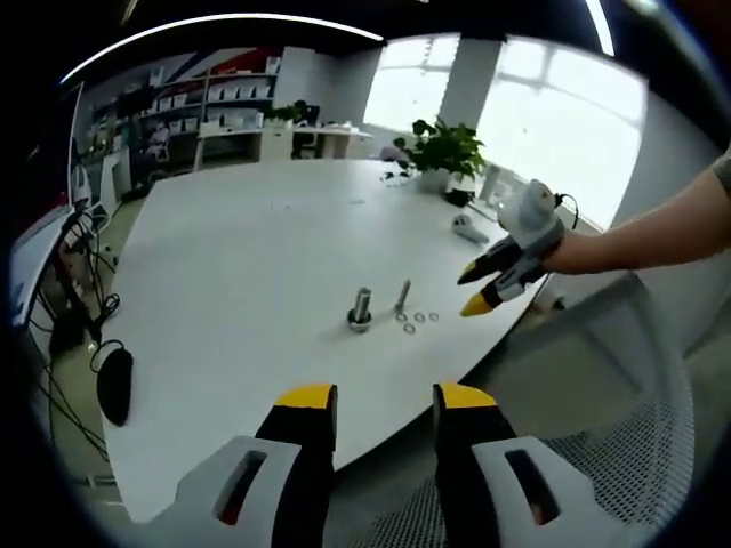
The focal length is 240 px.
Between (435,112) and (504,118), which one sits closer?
(504,118)

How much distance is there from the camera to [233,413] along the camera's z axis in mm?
206

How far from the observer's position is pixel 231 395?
22.2 centimetres

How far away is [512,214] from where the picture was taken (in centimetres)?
23.9

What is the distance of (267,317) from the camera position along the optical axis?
0.327 m

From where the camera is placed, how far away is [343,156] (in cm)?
308.2

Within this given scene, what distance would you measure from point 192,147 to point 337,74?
3.227 m

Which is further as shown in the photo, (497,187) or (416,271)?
(497,187)

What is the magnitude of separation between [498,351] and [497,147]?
2694mm

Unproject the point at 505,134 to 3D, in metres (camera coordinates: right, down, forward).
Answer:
(1.386, -1.616, 2.096)

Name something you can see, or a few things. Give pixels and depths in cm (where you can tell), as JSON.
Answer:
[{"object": "potted plant", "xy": [443, 146], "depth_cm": 90.4}, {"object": "chair", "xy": [617, 457]}, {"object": "table", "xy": [251, 240], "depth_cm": 46.5}]

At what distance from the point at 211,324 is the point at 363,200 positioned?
609mm

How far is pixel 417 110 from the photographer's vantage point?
2888 millimetres

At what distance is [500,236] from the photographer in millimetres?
822

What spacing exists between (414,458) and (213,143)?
5184mm

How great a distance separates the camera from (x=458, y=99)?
91.11 inches

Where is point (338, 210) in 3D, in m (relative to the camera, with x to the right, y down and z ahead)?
(-0.121, -0.193, 0.663)

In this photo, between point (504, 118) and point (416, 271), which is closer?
point (416, 271)
